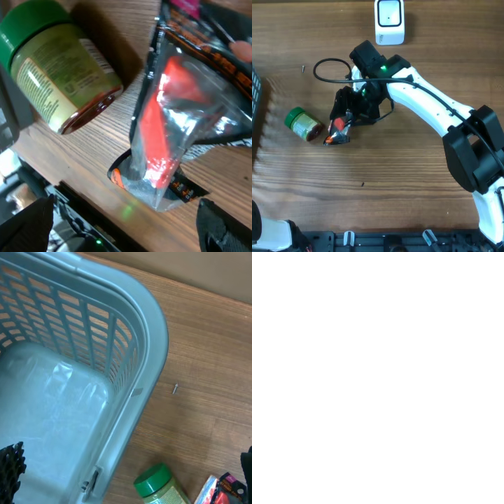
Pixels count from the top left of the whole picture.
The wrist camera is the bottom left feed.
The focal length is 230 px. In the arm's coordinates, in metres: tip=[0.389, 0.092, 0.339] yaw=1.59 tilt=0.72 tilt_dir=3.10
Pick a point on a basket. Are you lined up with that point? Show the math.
Basket: at (146, 335)
Spot straight below the gripper: (125, 450)
Gap right in the image ≈ 0.016 m
Gap up in the image ≈ 0.091 m
Image right, in the arm's axes = (cos(yaw), sin(yaw)) = (cos(1.59), sin(1.59)) = (-0.019, 1.000)
Image up, in the arm's axes = (-sin(yaw), cos(yaw)) = (-1.000, -0.019)
Move = gap right × image right + gap up × image up = 0.016 × (-0.019, 1.000) + 0.091 × (-1.000, -0.019) = (-0.091, 0.014) m
Goal = tip + move = (0.389, 0.092) + (-0.091, 0.014) = (0.298, 0.106) m
Length of the move = √((-0.091)² + 0.014²) = 0.092 m
Lined up (within 0.02 m)? 0.092 ≥ 0.02, so no
